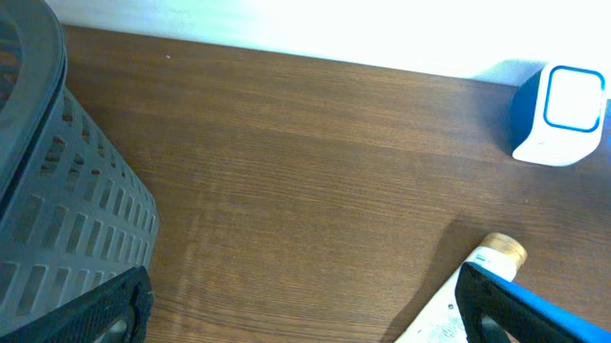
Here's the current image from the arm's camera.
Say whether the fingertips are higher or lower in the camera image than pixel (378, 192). lower
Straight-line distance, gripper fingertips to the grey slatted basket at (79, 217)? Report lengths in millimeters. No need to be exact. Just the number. 207
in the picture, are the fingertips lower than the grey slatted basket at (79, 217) yes
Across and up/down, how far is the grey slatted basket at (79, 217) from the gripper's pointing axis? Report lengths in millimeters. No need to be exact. left: 163 / down: 55
